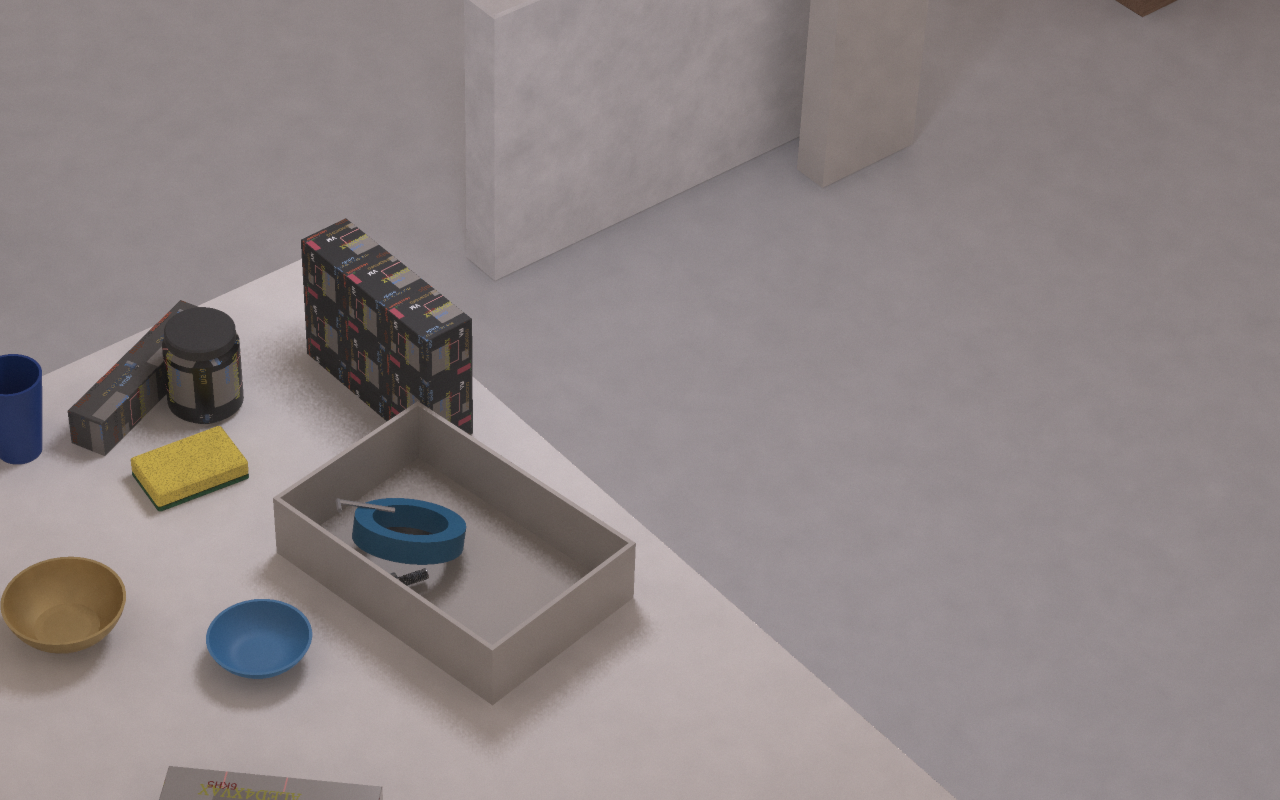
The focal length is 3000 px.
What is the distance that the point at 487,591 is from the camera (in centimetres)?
296.4

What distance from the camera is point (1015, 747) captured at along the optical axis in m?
3.64

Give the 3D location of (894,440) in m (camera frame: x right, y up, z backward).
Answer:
(0.343, -0.055, -4.054)

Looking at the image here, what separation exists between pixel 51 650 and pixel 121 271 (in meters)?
1.49

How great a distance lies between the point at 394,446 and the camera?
10.048 feet

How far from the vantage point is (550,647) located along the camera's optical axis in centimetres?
288.7

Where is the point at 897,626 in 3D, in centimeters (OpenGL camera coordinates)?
(32.5, -28.6, -379.0)

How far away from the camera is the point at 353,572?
2.91m

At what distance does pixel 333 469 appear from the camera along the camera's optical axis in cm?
299.8

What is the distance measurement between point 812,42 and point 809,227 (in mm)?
271

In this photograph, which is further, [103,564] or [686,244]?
[686,244]

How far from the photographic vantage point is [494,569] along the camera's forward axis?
2.99 metres

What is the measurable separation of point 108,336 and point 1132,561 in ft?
4.70

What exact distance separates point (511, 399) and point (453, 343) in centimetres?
105.5

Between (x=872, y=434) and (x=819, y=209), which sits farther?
(x=819, y=209)

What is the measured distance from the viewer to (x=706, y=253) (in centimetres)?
434.6

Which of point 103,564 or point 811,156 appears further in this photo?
point 811,156
